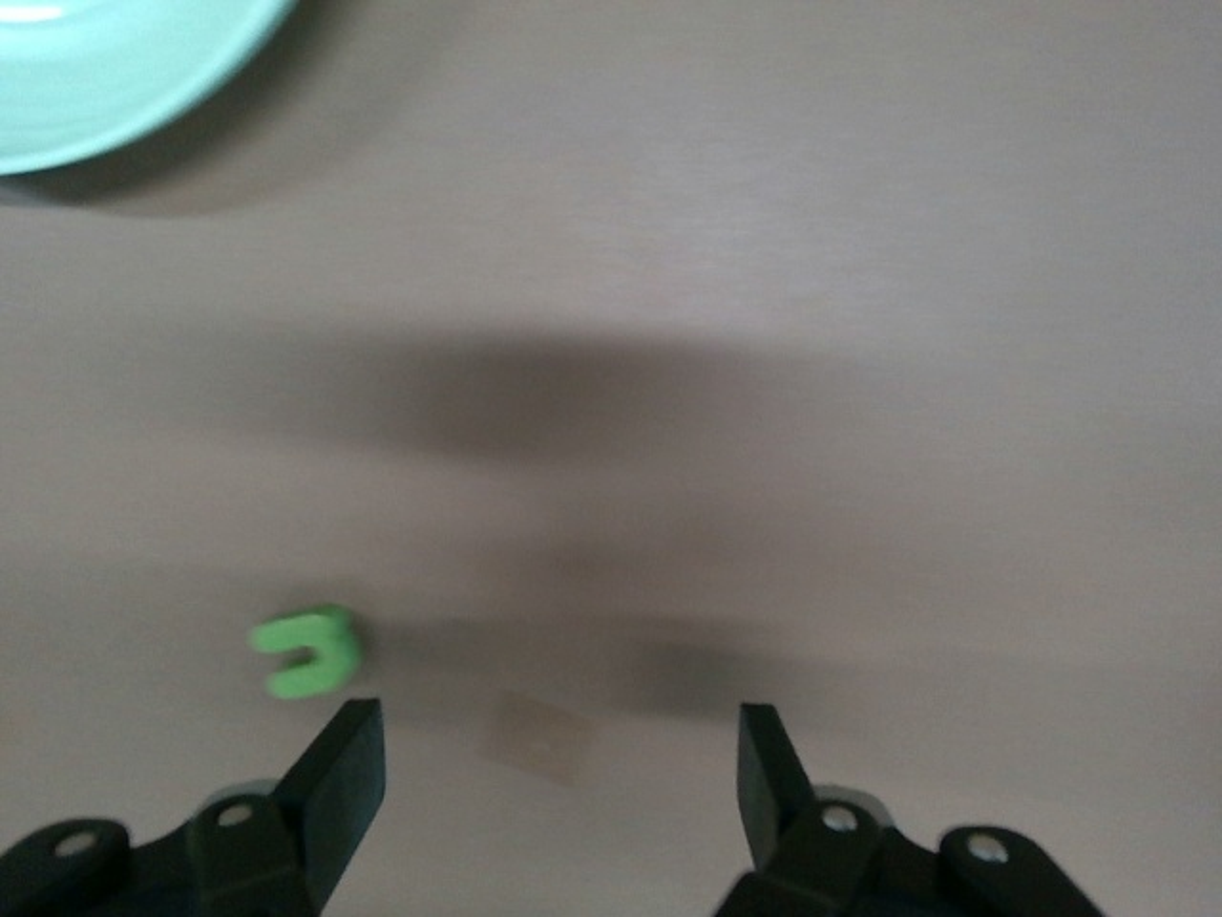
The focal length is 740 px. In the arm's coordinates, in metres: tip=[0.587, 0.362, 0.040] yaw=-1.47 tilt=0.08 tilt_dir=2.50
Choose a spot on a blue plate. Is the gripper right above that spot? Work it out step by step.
Blue plate: pixel (96, 71)
Where the gripper would land: (585, 642)
Error right in the image ≈ -0.116 m
Error up in the image ≈ 0.151 m
Image right, in the arm's axes = (cos(yaw), sin(yaw)) = (cos(-1.47), sin(-1.47)) = (0.101, -0.995)
Image up, in the arm's axes = (-sin(yaw), cos(yaw)) = (0.995, 0.101)
Move = error right × image right + error up × image up = -0.116 × (0.101, -0.995) + 0.151 × (0.995, 0.101) = (0.139, 0.131) m
New position = tip + move = (0.587, 0.362) + (0.139, 0.131) = (0.726, 0.493) m
Distance to move = √(0.139² + 0.131²) = 0.191 m
Lined up (within 0.02 m)? 0.191 ≥ 0.02, so no
